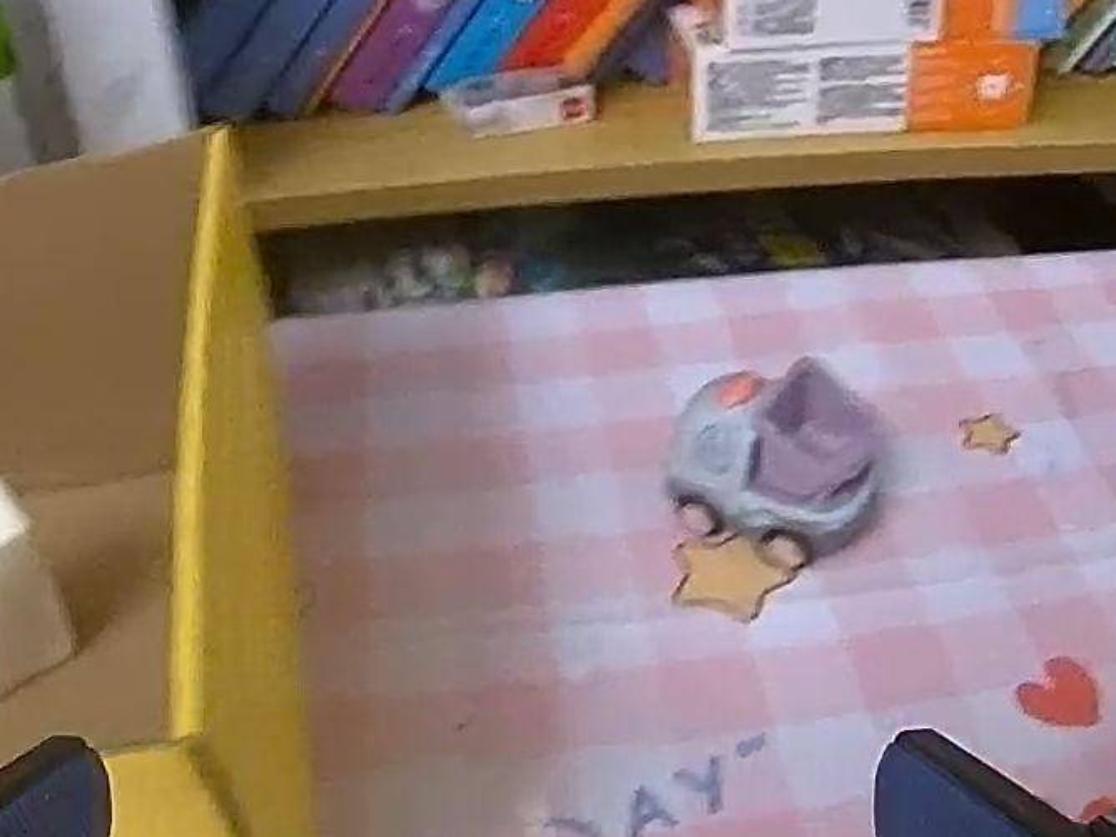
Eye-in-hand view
Question: Of the two upright gridlines in a rule-of-thirds overlay, which one, left or right, is closer to the toy car?
Answer: right

Question: To slide the toy car to the horizontal centre of the photo, which way should it move, left or right?
Answer: left

